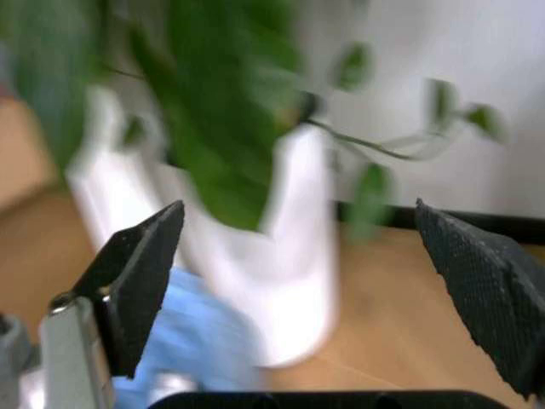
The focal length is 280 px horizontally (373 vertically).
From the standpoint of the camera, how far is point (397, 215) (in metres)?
0.92

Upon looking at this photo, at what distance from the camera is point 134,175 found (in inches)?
29.31

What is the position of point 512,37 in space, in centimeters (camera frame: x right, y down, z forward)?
(55.7, -29.2, 62.7)

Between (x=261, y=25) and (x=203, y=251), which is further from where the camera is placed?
(x=203, y=251)

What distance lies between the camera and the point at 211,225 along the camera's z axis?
0.54 metres

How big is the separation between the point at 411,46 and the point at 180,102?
65.0cm

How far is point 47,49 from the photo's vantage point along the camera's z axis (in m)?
0.33

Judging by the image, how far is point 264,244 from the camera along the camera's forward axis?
53.2 centimetres

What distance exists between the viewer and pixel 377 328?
0.68 metres

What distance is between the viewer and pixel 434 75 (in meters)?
0.71

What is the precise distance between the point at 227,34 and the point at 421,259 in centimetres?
73.5

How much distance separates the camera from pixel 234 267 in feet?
1.85

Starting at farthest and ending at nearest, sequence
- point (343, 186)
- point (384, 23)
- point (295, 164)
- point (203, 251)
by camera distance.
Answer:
point (343, 186)
point (384, 23)
point (203, 251)
point (295, 164)

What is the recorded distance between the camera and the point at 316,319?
649 mm

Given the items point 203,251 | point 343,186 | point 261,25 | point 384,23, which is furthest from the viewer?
point 343,186

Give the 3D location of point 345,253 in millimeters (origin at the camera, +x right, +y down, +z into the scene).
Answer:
(247, 111, 899)

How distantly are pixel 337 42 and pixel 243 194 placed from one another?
1.982ft

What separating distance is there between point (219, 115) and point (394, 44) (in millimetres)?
617

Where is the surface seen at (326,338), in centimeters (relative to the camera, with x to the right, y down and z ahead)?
(14.5, 24.8, 69.9)

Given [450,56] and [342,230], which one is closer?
[450,56]

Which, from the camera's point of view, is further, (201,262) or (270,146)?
(201,262)

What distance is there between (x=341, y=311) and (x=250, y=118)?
0.55 metres

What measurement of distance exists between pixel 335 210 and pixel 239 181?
2.255 feet
